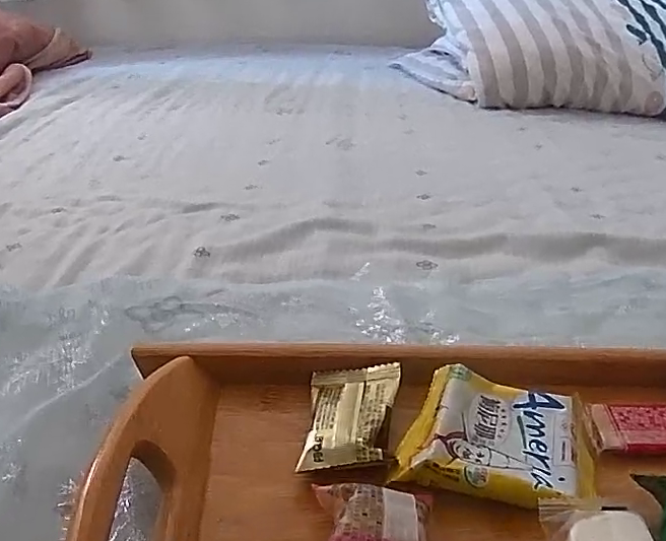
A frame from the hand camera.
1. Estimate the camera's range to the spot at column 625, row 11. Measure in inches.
Roughly 46.9in.
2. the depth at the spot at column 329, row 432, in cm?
Estimated at 30.4cm.
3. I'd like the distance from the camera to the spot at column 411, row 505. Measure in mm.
Maybe 250mm.
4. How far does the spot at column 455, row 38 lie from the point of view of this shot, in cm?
I'd estimate 116.0cm.
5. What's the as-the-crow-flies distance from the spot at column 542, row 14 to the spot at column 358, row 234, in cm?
~76.5cm
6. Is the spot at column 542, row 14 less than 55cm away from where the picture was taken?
No.
